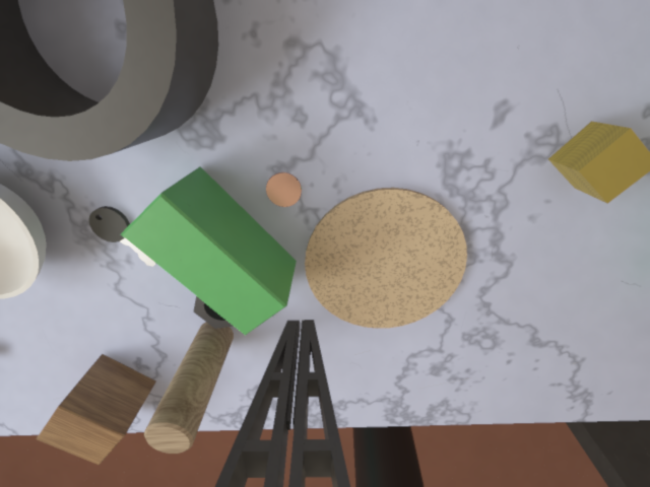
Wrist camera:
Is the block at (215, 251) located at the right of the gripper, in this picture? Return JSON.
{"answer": false}
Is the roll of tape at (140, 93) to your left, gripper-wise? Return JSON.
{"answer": true}
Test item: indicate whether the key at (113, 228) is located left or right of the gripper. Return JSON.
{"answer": "left"}
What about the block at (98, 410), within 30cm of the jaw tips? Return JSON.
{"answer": true}
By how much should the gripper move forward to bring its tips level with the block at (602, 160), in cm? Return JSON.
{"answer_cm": 5.2}
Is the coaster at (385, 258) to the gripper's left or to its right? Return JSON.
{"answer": "right"}
